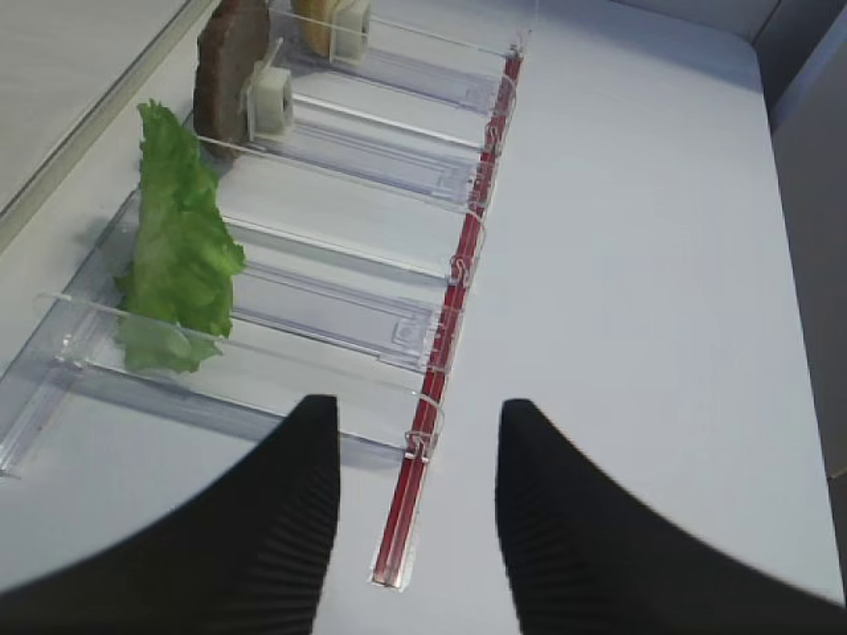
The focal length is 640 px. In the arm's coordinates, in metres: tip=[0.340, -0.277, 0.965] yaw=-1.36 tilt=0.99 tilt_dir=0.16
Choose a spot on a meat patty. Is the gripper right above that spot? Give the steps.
Meat patty: pixel (226, 73)
Going straight down, the gripper lands at: (388, 599)
Gap right in the image: about -0.092 m
Gap up in the image: about 0.230 m
Image right, in the arm's axes = (cos(yaw), sin(yaw)) = (cos(-1.36), sin(-1.36)) = (0.209, -0.978)
Image up, in the arm's axes = (-sin(yaw), cos(yaw)) = (0.978, 0.209)
Move = gap right * image right + gap up * image up = -0.092 * (0.209, -0.978) + 0.230 * (0.978, 0.209) = (0.206, 0.138) m
New position = tip + move = (0.340, -0.277) + (0.206, 0.138) = (0.546, -0.139) m
Length of the move = sqrt(0.206^2 + 0.138^2) = 0.248 m
Lined up (within 0.02 m)? 0.248 >= 0.02, so no
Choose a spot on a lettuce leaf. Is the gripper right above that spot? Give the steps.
Lettuce leaf: pixel (179, 253)
Going straight down, the gripper lands at: (388, 599)
Gap right in the image: about -0.092 m
Gap up in the image: about 0.116 m
Image right, in the arm's axes = (cos(yaw), sin(yaw)) = (cos(-1.36), sin(-1.36)) = (0.209, -0.978)
Image up, in the arm's axes = (-sin(yaw), cos(yaw)) = (0.978, 0.209)
Move = gap right * image right + gap up * image up = -0.092 * (0.209, -0.978) + 0.116 * (0.978, 0.209) = (0.094, 0.114) m
New position = tip + move = (0.340, -0.277) + (0.094, 0.114) = (0.434, -0.163) m
Length of the move = sqrt(0.094^2 + 0.114^2) = 0.148 m
Lined up (within 0.02 m)? 0.148 >= 0.02, so no
